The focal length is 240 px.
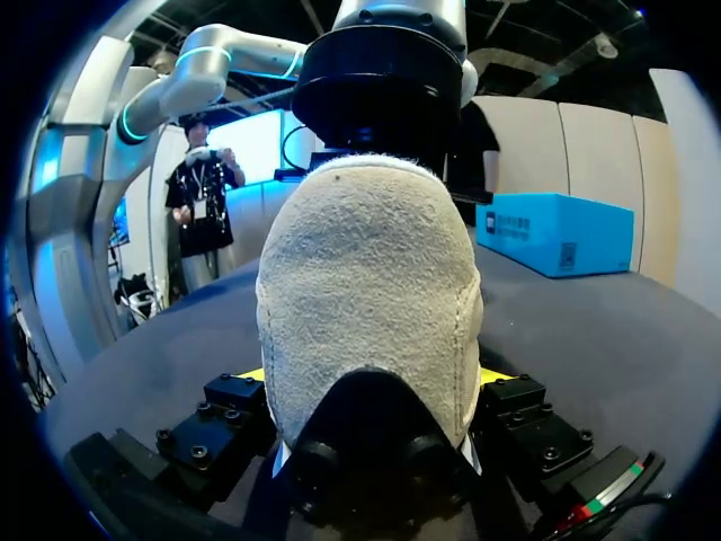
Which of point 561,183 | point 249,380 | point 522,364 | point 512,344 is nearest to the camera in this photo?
point 249,380

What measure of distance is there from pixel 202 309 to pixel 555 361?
42.0 centimetres

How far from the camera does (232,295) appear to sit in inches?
12.87

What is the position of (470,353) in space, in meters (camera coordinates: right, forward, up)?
(0.029, 0.066, -0.023)

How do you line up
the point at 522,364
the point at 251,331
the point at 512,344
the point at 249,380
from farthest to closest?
1. the point at 251,331
2. the point at 512,344
3. the point at 522,364
4. the point at 249,380

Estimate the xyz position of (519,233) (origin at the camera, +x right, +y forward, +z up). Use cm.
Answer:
(29.0, 40.9, 8.8)

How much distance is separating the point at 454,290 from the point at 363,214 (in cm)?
3.2

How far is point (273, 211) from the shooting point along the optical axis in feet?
6.05

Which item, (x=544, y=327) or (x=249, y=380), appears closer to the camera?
(x=249, y=380)

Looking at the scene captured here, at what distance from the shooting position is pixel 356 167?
0.199 feet

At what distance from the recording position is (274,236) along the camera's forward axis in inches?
2.59

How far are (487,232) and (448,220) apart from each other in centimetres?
58.5

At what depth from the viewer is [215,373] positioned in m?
0.15

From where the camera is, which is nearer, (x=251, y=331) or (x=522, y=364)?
(x=522, y=364)

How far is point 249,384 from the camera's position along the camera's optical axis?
76mm

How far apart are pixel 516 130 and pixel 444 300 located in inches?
84.44

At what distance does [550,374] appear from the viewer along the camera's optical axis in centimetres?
12.7

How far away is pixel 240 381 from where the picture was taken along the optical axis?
3.07 inches

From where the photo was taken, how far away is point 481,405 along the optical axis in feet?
0.25

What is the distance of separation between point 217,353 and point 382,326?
201 millimetres

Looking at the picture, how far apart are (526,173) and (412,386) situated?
2075mm

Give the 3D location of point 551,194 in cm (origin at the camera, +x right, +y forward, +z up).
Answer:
(28.4, 28.9, 13.4)

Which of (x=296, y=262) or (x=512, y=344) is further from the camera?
(x=512, y=344)
